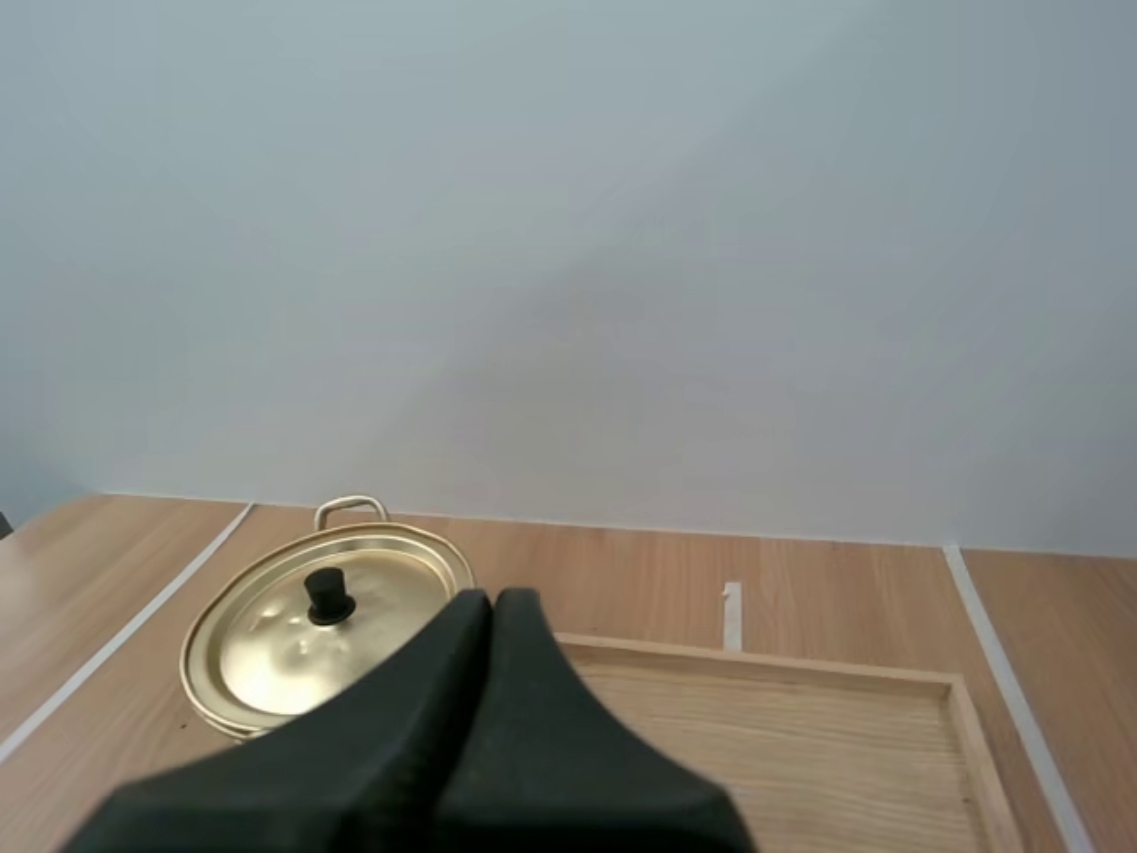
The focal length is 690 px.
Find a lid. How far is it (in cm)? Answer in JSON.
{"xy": [325, 608], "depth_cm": 39.5}
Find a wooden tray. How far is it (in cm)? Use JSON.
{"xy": [839, 756], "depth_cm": 37.3}
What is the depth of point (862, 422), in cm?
49.3
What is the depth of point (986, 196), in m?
0.403
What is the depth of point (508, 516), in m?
0.605
